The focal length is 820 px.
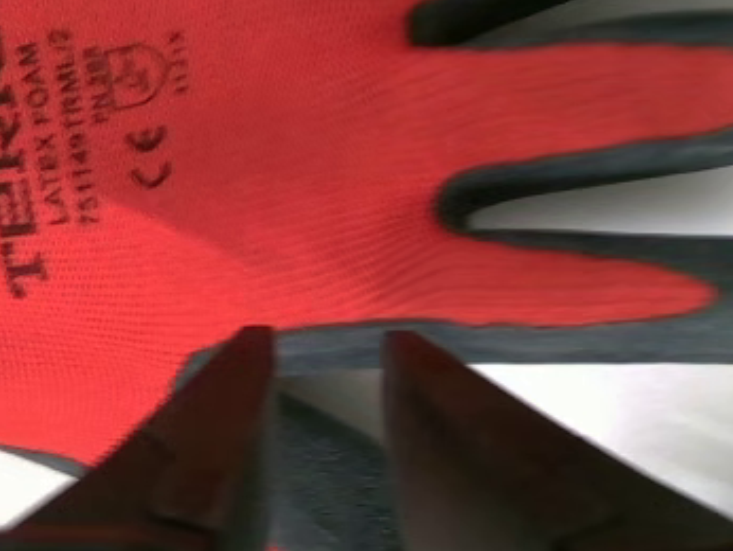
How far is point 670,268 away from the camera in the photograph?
0.420 feet

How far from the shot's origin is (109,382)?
5.18 inches

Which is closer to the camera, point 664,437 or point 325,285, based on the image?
point 325,285

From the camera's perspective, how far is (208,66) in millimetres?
119

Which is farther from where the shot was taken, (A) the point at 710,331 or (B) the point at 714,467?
(B) the point at 714,467

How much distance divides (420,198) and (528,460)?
0.202ft

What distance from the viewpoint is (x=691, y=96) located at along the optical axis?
0.121 metres

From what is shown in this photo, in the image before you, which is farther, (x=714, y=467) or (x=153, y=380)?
(x=714, y=467)

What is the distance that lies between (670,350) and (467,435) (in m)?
0.066

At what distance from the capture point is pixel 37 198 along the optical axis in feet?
0.393

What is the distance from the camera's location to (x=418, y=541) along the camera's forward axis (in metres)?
0.091

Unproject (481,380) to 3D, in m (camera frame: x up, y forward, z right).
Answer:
(-0.011, 0.091, 0.012)

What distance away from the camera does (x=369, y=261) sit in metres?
0.127

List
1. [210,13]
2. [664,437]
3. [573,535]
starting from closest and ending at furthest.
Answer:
1. [573,535]
2. [210,13]
3. [664,437]

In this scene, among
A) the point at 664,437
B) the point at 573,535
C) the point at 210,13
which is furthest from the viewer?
the point at 664,437

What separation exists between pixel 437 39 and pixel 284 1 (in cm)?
2.4

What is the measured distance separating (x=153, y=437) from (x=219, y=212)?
0.188 ft

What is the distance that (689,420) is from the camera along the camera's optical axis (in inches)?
6.66

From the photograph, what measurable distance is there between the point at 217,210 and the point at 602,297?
5.9 cm

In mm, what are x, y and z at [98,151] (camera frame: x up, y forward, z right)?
(19, 119, -41)

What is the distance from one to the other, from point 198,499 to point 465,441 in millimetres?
26

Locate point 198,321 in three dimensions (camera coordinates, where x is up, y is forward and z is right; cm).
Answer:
(-0.7, 12.8, -2.7)

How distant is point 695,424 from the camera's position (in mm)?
170
